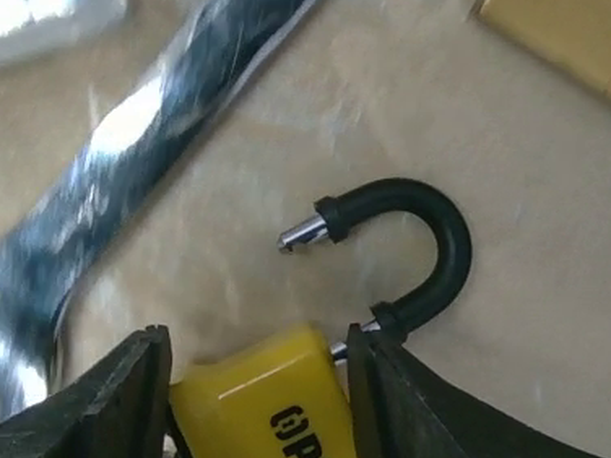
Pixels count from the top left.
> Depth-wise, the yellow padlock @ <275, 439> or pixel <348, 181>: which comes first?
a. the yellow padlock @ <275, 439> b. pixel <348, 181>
a
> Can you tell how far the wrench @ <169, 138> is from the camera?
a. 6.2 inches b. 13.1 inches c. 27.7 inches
a
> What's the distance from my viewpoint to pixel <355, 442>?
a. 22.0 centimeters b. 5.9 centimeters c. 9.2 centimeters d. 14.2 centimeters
d
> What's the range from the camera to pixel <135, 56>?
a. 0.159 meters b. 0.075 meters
a
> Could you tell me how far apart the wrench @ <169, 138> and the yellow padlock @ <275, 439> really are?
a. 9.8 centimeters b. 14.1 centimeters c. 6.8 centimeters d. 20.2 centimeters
c
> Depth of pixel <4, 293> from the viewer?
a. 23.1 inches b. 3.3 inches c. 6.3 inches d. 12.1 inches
c
